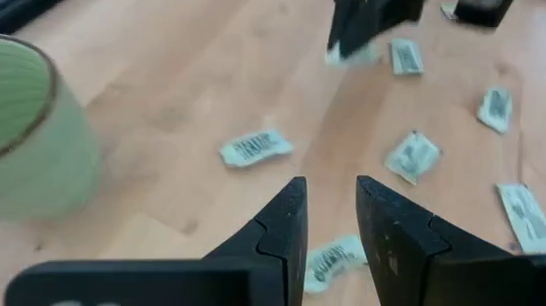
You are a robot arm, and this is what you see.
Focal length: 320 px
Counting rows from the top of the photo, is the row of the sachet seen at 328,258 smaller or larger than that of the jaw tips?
The row number is larger for the sachet seen at 328,258.
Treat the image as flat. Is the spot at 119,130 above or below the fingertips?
In the image, the spot at 119,130 is above the fingertips.
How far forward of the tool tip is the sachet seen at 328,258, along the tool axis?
It's 9.3 cm.
